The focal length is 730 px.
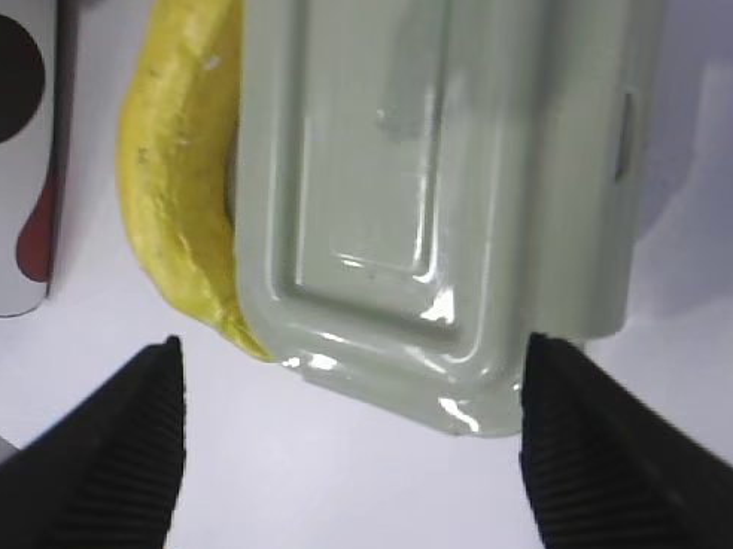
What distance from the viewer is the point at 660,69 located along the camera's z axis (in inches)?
7.37

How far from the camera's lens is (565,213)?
0.149 m

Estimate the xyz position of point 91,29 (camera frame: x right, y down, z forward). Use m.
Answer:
(-0.123, -0.110, 0.322)

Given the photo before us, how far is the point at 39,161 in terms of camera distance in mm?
330

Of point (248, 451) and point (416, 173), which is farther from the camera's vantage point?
point (248, 451)

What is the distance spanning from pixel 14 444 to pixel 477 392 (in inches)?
13.56

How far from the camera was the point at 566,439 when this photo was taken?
10.0cm

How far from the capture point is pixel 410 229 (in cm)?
16.8

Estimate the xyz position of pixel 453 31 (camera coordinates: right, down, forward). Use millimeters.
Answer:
(19, -52, 153)

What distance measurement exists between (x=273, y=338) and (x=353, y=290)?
0.109 feet

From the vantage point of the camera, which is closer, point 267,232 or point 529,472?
point 529,472

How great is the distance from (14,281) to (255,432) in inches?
5.68

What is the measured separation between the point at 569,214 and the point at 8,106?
25.4cm

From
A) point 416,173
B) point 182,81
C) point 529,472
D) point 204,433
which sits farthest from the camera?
point 204,433

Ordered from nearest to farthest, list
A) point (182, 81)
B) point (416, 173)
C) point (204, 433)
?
point (416, 173), point (182, 81), point (204, 433)

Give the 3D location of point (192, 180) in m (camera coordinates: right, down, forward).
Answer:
(-0.063, -0.034, 0.262)

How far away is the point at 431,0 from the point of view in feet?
0.510

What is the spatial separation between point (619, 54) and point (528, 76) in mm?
17

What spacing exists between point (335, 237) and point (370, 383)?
0.122ft

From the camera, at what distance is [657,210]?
0.632 ft

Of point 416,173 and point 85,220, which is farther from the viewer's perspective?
point 85,220

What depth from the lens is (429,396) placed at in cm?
17.2

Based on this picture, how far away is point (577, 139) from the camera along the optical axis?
0.475 feet
